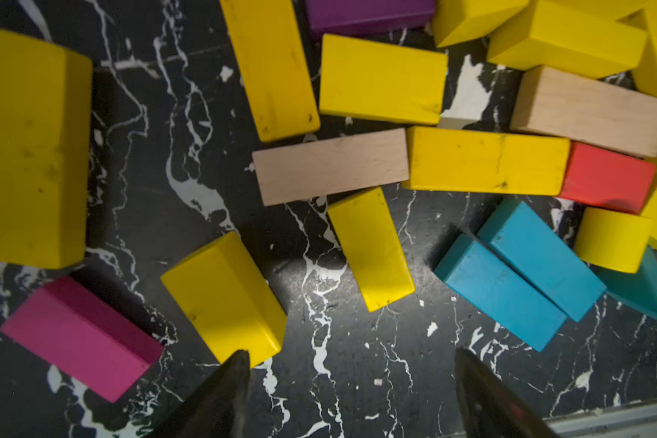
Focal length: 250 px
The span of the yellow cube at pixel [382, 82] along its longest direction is 60 millimeters.
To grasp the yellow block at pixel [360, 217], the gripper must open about 29 millimeters.
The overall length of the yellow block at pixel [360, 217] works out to 60 millimeters.
